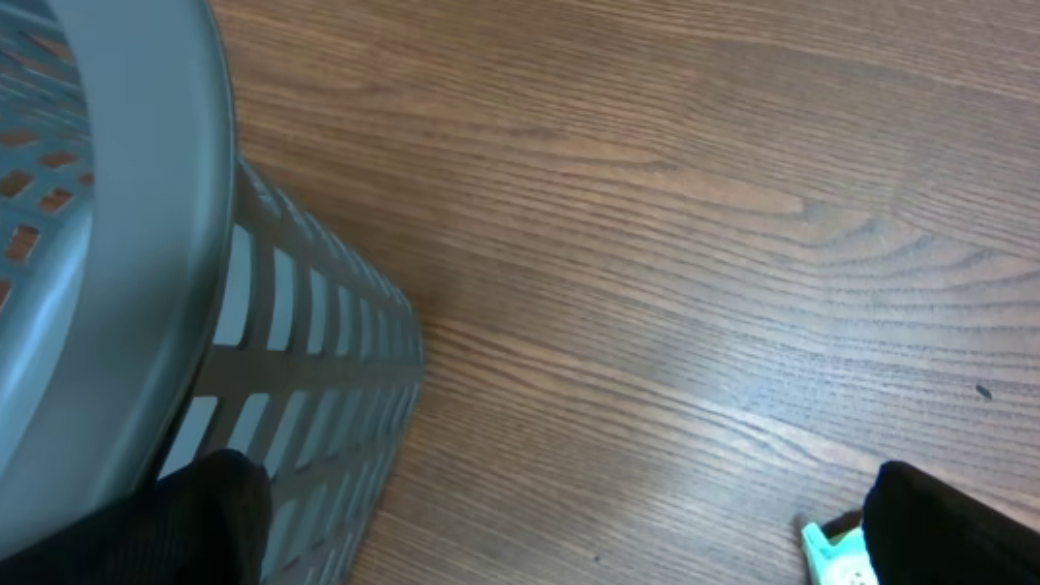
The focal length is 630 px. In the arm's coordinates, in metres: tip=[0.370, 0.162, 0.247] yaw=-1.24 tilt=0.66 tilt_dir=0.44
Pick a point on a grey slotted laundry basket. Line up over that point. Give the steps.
Grey slotted laundry basket: at (175, 326)
Going straight down, the gripper lands at: (601, 422)
Offset right in the picture: about -0.049 m
Offset up in the picture: about 0.022 m
Picture right, in the arm's axes = (cos(yaw), sin(yaw)) = (cos(-1.24), sin(-1.24)) = (0.325, -0.946)
Picture up, in the arm's axes = (-sin(yaw), cos(yaw)) = (0.946, 0.325)
Move = offset right * picture right + offset up * picture up = -0.049 * (0.325, -0.946) + 0.022 * (0.946, 0.325) = (0.005, 0.054) m
Target = tip + move = (0.370, 0.162) + (0.005, 0.054) = (0.375, 0.216) m
Length of the move = sqrt(0.005^2 + 0.054^2) = 0.054 m
Lined up already (within 0.02 m)? 0.054 >= 0.02, so no
